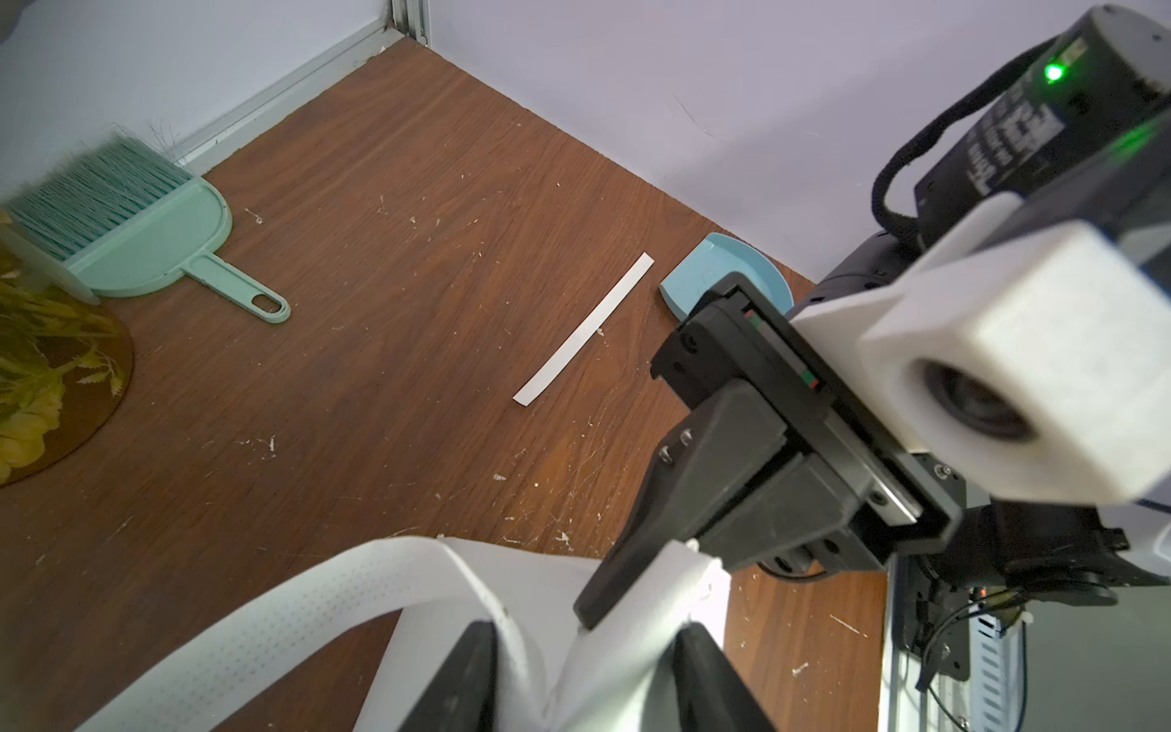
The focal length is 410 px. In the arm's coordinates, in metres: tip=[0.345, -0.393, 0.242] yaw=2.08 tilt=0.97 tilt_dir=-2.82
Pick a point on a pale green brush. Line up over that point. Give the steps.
Pale green brush: at (132, 222)
Going straight down, the gripper lands at: (507, 627)
Error right in the image ≈ -0.299 m
Error up in the image ≈ 0.252 m
Image right, in the arm's axes = (cos(yaw), sin(yaw)) = (cos(2.08), sin(2.08)) = (-0.487, 0.873)
Image up, in the arm's axes = (-sin(yaw), cos(yaw)) = (-0.873, -0.487)
Move = error right * image right + error up * image up = -0.299 * (-0.487, 0.873) + 0.252 * (-0.873, -0.487) = (-0.074, -0.384) m
Goal = tip + move = (0.345, -0.393) + (-0.074, -0.384) = (0.271, -0.777) m
Length of the move = sqrt((-0.074)^2 + (-0.384)^2) = 0.391 m
Lined up to begin with (within 0.02 m)? 0.391 >= 0.02, so no
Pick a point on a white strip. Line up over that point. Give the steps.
White strip: at (612, 301)
Going straight down, the gripper lands at: (507, 627)
Error right in the image ≈ 0.082 m
Error up in the image ≈ 0.275 m
Image right, in the arm's axes = (cos(yaw), sin(yaw)) = (cos(2.08), sin(2.08)) = (-0.487, 0.873)
Image up, in the arm's axes = (-sin(yaw), cos(yaw)) = (-0.873, -0.487)
Move = error right * image right + error up * image up = 0.082 * (-0.487, 0.873) + 0.275 * (-0.873, -0.487) = (-0.280, -0.062) m
Goal = tip + move = (0.345, -0.393) + (-0.280, -0.062) = (0.065, -0.455) m
Length of the move = sqrt((-0.280)^2 + (-0.062)^2) = 0.287 m
Lined up to begin with (within 0.02 m)? 0.287 >= 0.02, so no
